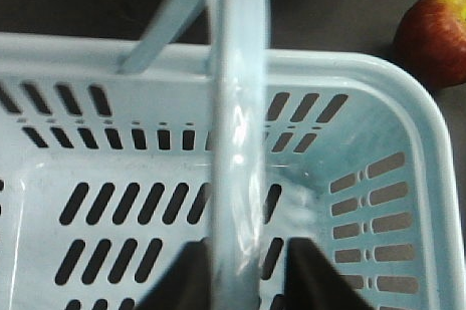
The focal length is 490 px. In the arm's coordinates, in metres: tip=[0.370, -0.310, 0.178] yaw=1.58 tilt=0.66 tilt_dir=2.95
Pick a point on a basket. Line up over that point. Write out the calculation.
Basket: pixel (82, 145)
Where the gripper would land: (249, 274)
Offset right in the image ≈ -0.076 m
Offset up in the image ≈ 0.090 m
Image right, in the arm's axes = (cos(yaw), sin(yaw)) = (cos(1.58), sin(1.58)) = (-0.009, 1.000)
Image up, in the arm's axes = (-sin(yaw), cos(yaw)) = (-1.000, -0.009)
Move = offset right × image right + offset up × image up = -0.076 × (-0.009, 1.000) + 0.090 × (-1.000, -0.009) = (-0.089, -0.077) m
Goal = tip + move = (0.370, -0.310) + (-0.089, -0.077) = (0.281, -0.387) m
Length of the move = √((-0.089)² + (-0.077)²) = 0.118 m
Lined up before the move (within 0.02 m)? 0.118 ≥ 0.02, so no
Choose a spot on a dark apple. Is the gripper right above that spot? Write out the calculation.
Dark apple: pixel (451, 35)
Where the gripper would land: (249, 274)
Offset right in the image ≈ 0.175 m
Offset up in the image ≈ 0.169 m
Image right, in the arm's axes = (cos(yaw), sin(yaw)) = (cos(1.58), sin(1.58)) = (-0.009, 1.000)
Image up, in the arm's axes = (-sin(yaw), cos(yaw)) = (-1.000, -0.009)
Move = offset right × image right + offset up × image up = 0.175 × (-0.009, 1.000) + 0.169 × (-1.000, -0.009) = (-0.171, 0.173) m
Goal = tip + move = (0.370, -0.310) + (-0.171, 0.173) = (0.199, -0.137) m
Length of the move = √((-0.171)² + 0.173²) = 0.243 m
Lined up (within 0.02 m)? 0.243 ≥ 0.02, so no
